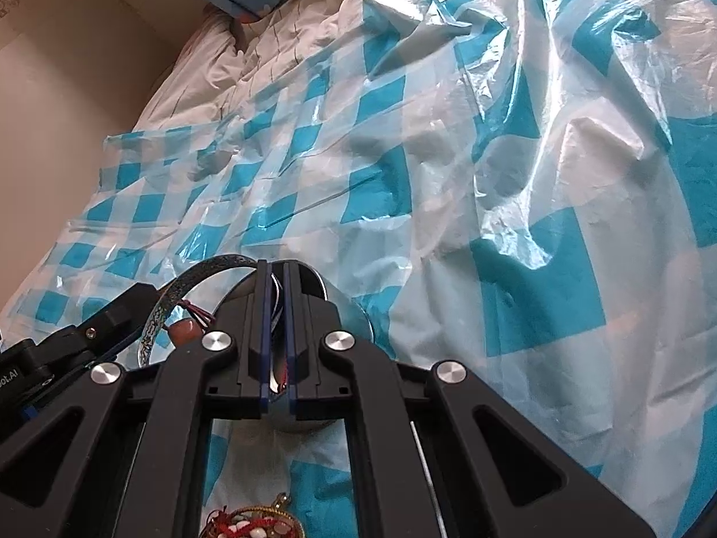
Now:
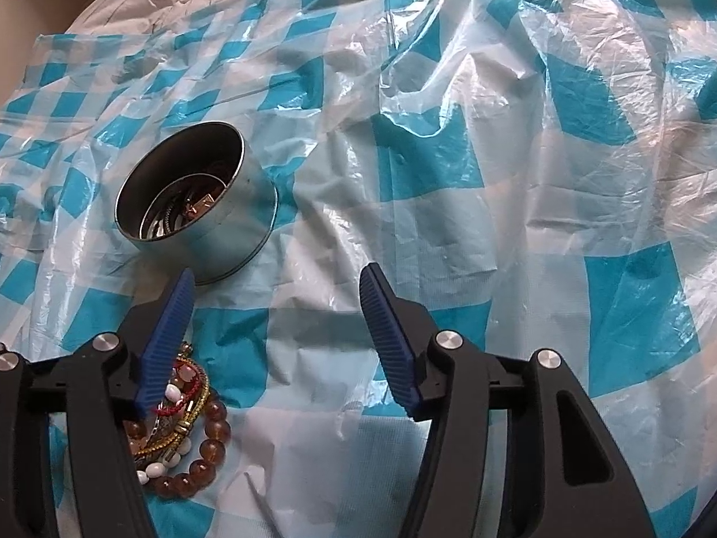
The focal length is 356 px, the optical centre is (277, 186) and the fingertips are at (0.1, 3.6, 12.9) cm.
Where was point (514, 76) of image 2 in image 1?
[631, 155]
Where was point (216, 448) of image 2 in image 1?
out of view
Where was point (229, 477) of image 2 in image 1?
out of view
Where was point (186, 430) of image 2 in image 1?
out of view
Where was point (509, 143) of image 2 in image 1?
[635, 256]
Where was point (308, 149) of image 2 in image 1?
[402, 274]
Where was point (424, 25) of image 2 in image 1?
[511, 86]
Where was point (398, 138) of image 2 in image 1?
[505, 271]
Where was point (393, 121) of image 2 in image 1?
[498, 249]
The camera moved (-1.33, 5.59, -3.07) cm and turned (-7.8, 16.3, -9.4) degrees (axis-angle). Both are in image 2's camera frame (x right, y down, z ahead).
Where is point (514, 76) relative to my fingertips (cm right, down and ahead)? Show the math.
In image 1: (631, 155)
Lens distortion: too large to triangulate
Estimated depth ≈ 16.3 cm
Right of the camera ≈ 13.5 cm
Down from the camera ≈ -6.2 cm
Offset = (right, down, depth) - fingertips = (13.5, -6.2, 16.3) - (0.1, 3.6, 12.9) = (13.4, -9.8, 3.4) cm
If I closed now, would that point be between the fingertips? no
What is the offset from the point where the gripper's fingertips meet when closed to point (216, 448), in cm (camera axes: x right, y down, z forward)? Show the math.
In image 1: out of view, so can't triangulate
Estimated depth ≈ 12.7 cm
Right of the camera ≈ -2.8 cm
Down from the camera ≈ 11.9 cm
Offset = (right, down, depth) - fingertips = (-2.8, 11.9, 12.7) - (0.1, 3.6, 12.9) = (-2.9, 8.3, -0.2) cm
If I closed now, would that point be between the fingertips? no
